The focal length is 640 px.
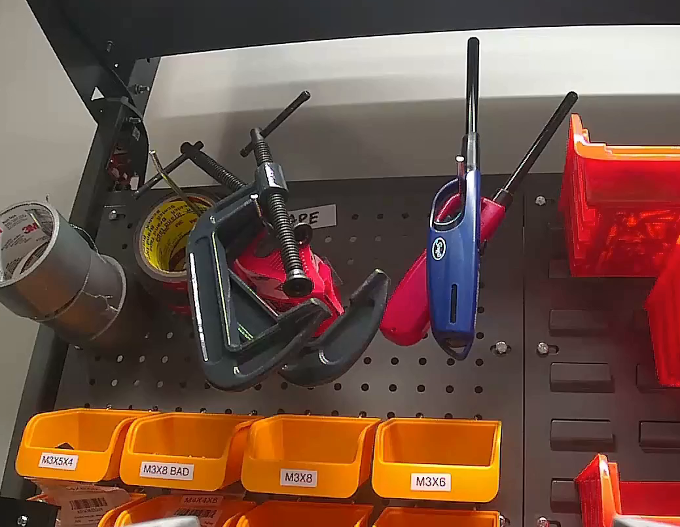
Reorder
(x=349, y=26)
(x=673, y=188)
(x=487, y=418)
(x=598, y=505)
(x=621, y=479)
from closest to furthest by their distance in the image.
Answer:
(x=598, y=505)
(x=673, y=188)
(x=621, y=479)
(x=487, y=418)
(x=349, y=26)

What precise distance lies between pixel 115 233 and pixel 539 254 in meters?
0.440

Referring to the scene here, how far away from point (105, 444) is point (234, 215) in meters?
0.240

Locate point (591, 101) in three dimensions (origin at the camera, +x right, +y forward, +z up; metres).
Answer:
(0.308, 0.775, 0.205)

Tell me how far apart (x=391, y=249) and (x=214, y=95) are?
0.442m

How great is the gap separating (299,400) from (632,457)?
29.2cm

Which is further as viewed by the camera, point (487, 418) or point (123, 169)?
point (123, 169)

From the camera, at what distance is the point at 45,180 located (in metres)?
0.933

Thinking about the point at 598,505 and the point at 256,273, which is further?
the point at 256,273

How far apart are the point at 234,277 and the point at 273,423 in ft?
0.408

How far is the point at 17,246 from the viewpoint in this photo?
21.48 inches

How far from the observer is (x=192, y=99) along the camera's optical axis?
3.061 ft

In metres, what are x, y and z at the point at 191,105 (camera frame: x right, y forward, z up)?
(-0.209, 0.927, 0.224)

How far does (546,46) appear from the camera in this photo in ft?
2.725

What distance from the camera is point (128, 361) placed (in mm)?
631

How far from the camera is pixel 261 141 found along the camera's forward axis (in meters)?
0.539

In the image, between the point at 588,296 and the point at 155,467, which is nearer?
the point at 155,467

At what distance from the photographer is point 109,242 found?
2.268 feet

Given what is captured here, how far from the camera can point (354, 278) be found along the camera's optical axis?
0.610 m

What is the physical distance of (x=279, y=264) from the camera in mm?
512

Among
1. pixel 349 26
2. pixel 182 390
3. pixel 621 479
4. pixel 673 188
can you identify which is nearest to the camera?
pixel 673 188

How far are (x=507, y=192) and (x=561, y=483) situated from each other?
239 millimetres

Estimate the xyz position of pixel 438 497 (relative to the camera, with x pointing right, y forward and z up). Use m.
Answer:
(0.067, 0.424, -0.162)
